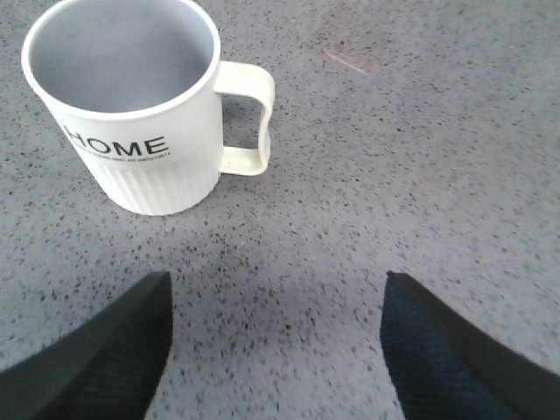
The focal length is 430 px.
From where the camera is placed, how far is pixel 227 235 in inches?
10.01

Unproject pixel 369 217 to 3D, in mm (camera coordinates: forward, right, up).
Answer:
(265, 57, -11)

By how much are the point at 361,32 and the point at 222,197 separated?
0.181 metres

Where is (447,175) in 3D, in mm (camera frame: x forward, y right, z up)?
(283, 111, 16)

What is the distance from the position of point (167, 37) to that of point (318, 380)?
7.67 inches

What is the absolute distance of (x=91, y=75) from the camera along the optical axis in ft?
0.759

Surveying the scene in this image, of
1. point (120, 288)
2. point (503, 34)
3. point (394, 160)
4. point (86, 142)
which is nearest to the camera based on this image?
point (86, 142)

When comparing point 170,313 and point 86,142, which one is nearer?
point 170,313

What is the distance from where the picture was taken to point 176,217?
25.9 cm

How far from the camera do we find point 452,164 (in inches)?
11.32

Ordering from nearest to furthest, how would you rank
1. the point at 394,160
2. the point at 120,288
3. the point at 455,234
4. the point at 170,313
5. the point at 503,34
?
the point at 170,313
the point at 120,288
the point at 455,234
the point at 394,160
the point at 503,34

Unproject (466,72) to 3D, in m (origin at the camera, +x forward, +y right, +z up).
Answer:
(0.328, 0.143, 0.096)

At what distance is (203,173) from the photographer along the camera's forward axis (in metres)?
0.239

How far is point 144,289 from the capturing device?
0.342 feet

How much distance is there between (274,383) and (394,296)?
14.2 cm

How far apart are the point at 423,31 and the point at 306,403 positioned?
288 mm

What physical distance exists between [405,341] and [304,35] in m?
0.292

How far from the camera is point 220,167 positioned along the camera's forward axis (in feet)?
0.852

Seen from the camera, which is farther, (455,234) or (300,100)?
(300,100)

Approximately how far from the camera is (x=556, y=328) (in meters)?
0.240

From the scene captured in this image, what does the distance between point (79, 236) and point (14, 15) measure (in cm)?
20.1

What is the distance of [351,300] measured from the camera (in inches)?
9.43

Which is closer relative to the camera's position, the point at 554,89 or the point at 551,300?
the point at 551,300
